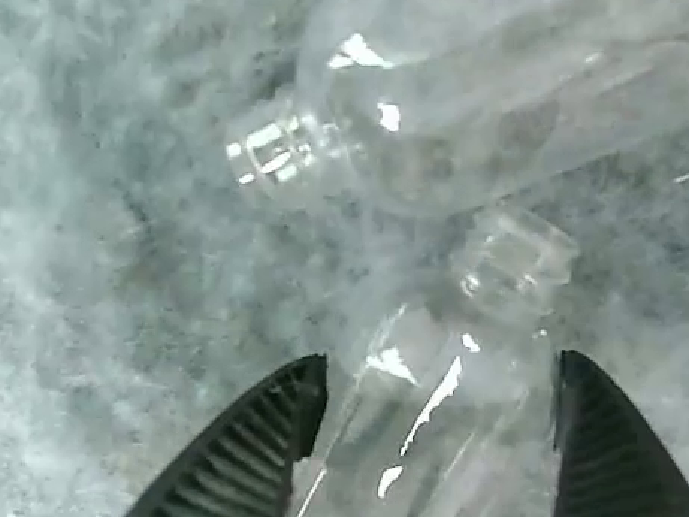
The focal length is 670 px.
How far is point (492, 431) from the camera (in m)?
0.150
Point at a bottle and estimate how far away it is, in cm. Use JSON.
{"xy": [449, 401], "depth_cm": 15.1}
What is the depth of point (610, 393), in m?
0.119
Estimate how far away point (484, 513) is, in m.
0.157
